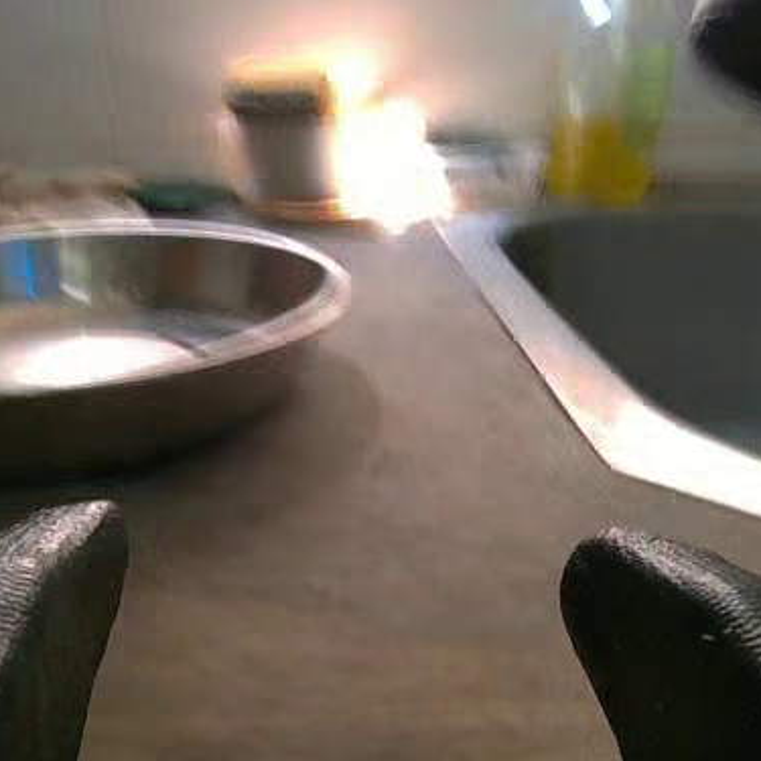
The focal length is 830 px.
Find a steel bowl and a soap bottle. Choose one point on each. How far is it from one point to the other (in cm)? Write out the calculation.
Steel bowl: pixel (94, 348), depth ≈ 28.2 cm
Soap bottle: pixel (617, 63), depth ≈ 51.5 cm
Difference across the image ≈ 34.5 cm
Depth difference = 51.5 - 28.2 = 23.3 cm
Straight-line distance = √(difference across the image² + depth difference²) = √(34.5² + 23.3²) = 41.6 cm
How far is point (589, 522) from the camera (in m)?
0.181
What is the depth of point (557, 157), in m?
0.571
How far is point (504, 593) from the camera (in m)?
0.159
